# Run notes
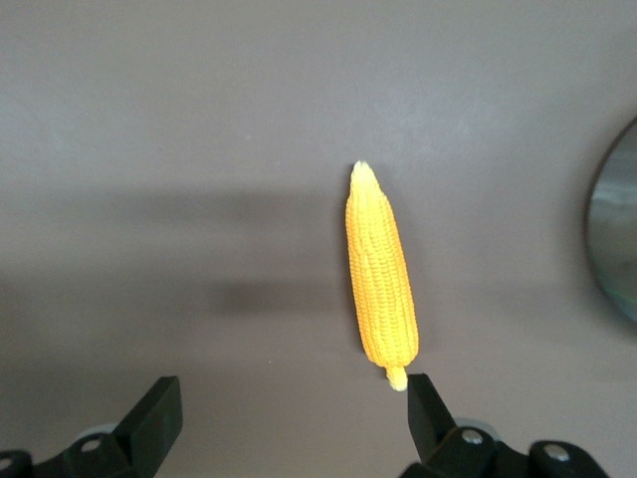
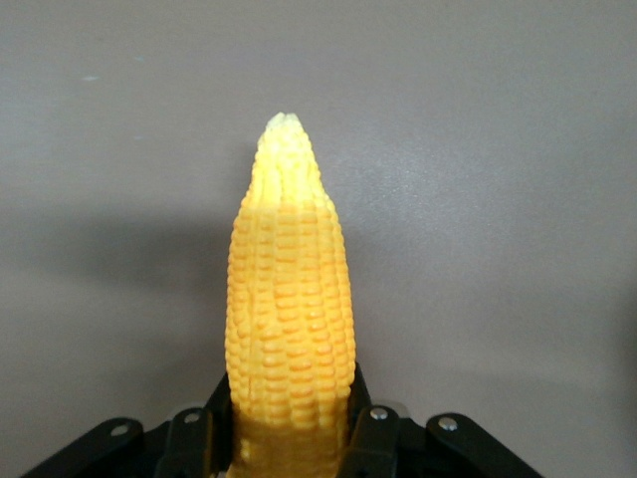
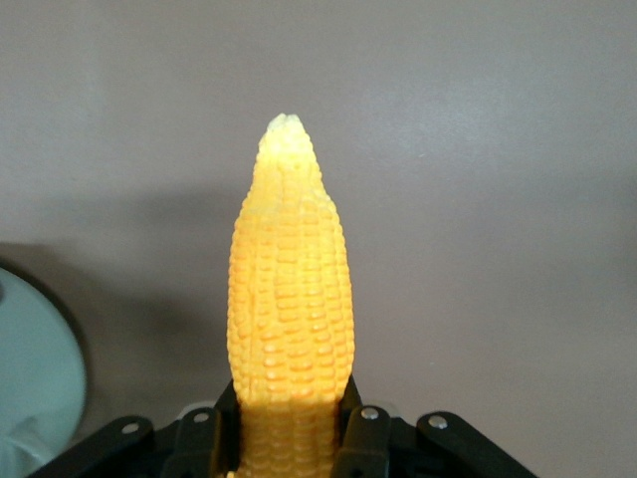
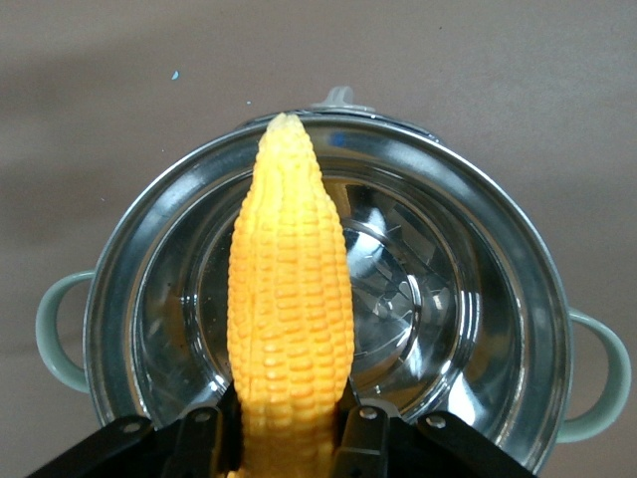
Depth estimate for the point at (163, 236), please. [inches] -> 8.2 inches
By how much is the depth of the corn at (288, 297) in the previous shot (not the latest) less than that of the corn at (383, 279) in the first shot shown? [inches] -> 7.9 inches
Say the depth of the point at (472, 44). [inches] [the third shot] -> 13.7 inches
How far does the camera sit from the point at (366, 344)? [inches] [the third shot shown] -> 15.7 inches
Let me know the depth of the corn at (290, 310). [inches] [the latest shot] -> 4.5 inches
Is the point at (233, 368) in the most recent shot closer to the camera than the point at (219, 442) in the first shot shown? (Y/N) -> Y
